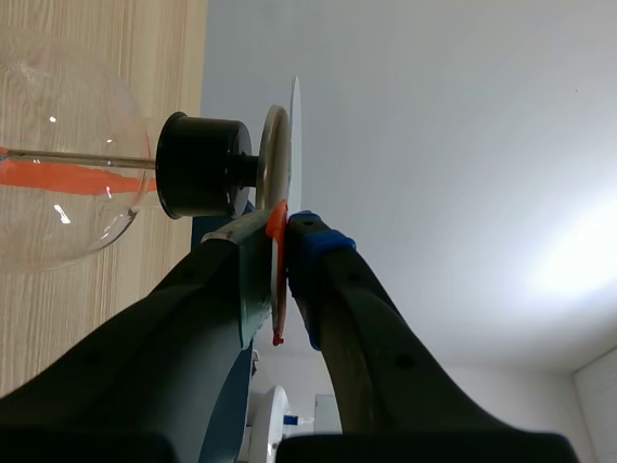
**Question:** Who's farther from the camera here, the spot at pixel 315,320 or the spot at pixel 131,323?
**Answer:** the spot at pixel 315,320

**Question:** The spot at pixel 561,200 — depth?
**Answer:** I'd say 1409 millimeters.

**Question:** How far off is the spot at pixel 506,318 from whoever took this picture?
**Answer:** Maybe 2134 millimeters.

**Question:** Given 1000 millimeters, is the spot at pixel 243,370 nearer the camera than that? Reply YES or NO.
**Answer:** YES

